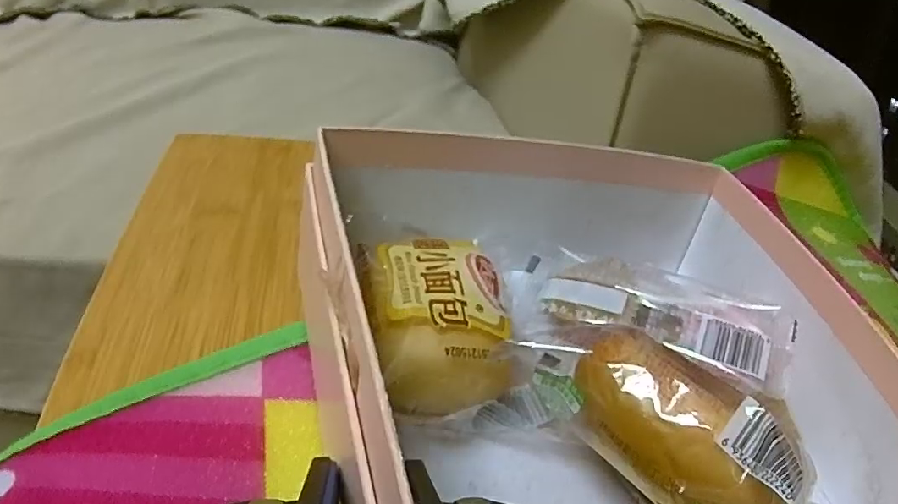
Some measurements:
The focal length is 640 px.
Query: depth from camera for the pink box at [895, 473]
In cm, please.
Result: Approximately 15.3 cm.
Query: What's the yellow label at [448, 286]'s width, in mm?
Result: Approximately 38 mm.
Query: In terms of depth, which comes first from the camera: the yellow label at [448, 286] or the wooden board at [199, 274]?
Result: The yellow label.
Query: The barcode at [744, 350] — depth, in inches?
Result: Approximately 7.8 in.
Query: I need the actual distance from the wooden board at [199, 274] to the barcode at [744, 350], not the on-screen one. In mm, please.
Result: Approximately 224 mm.
